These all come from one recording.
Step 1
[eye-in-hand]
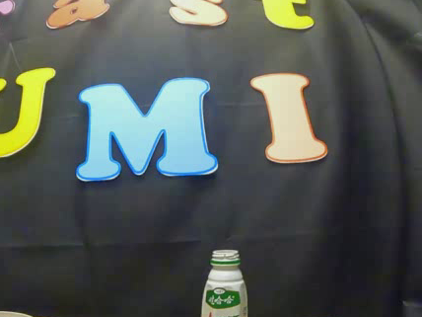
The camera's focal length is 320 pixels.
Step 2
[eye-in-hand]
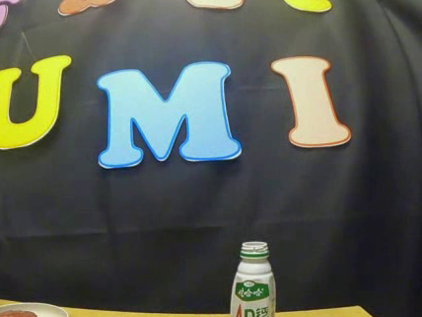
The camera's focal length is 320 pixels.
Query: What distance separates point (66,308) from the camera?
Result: about 58.1 centimetres
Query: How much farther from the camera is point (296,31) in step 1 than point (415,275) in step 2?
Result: 28.2 centimetres
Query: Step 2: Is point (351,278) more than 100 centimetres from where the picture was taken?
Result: no
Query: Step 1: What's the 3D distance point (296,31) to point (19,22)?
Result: about 89.5 centimetres
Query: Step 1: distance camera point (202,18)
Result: about 91.9 centimetres
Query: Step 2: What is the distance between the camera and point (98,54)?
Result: about 82.3 centimetres
